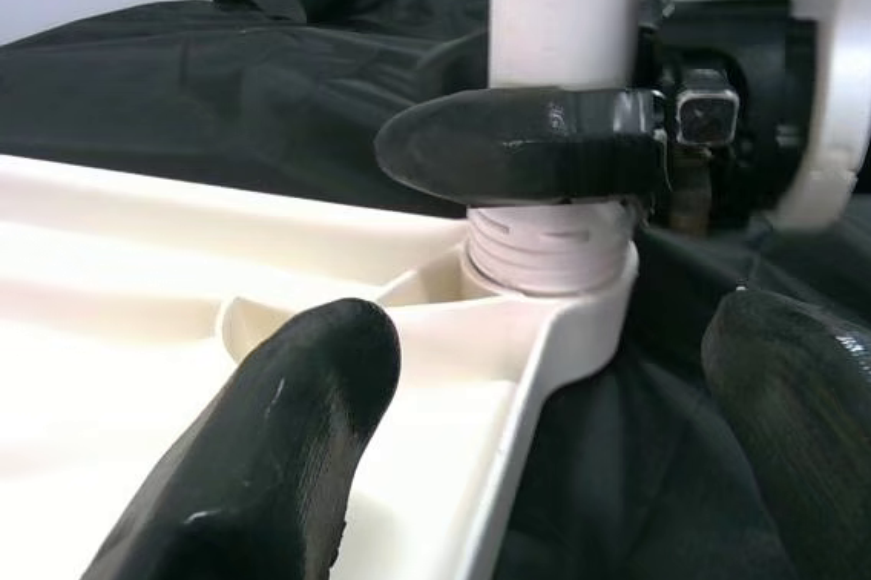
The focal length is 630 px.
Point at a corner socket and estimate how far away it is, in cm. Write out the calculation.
Pixel: (552, 252)
Edge pixels: (463, 254), (627, 247)
Size in pixels = √((627 − 463)² + (254 − 247)²) = 164 px
True size ≈ 5.0 cm
Depth = focal length × true size / size in pixels = 630 × 5.0 / 164 = 19.2 cm
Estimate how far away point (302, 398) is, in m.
0.069
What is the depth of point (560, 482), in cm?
17.7
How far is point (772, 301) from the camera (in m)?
0.088
